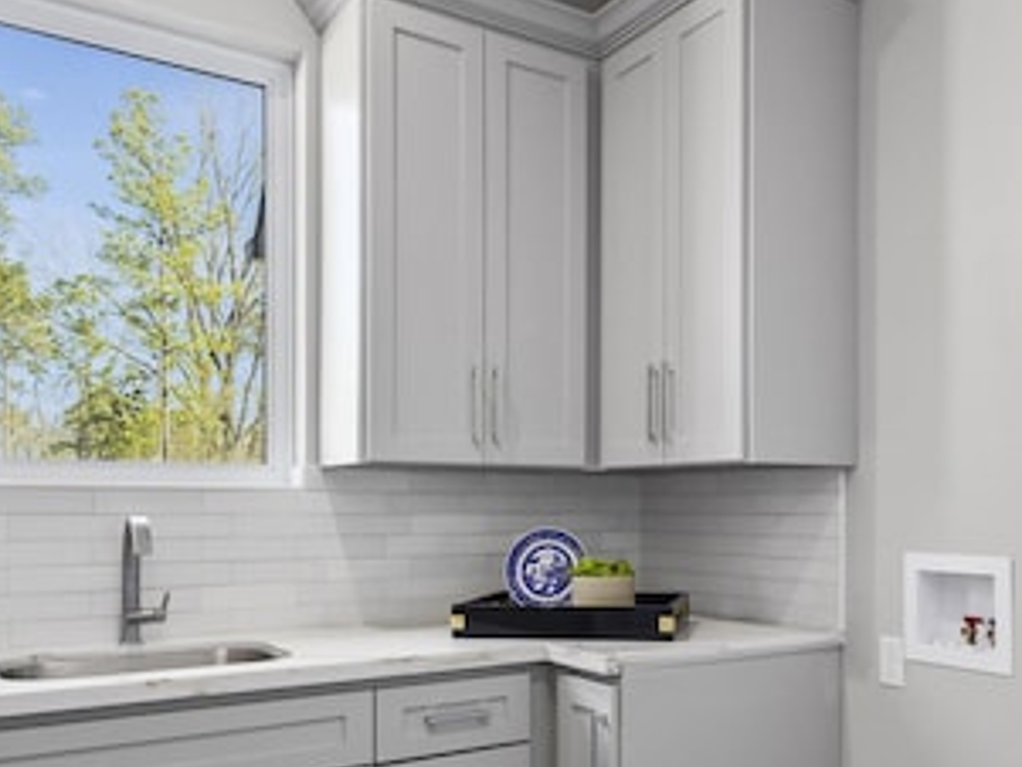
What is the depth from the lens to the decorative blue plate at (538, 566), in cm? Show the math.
Edge pixels: (505, 556), (584, 555)
True span across the line of sight ~ 21.7 cm
Span in the image = sqrt((584 - 505)**2 + (556 - 555)**2) = 79 px
Focal length ~ 1040 px
Depth = focal length * true span / span in the image = 1040 * 21.7 / 79 = 285.7 cm
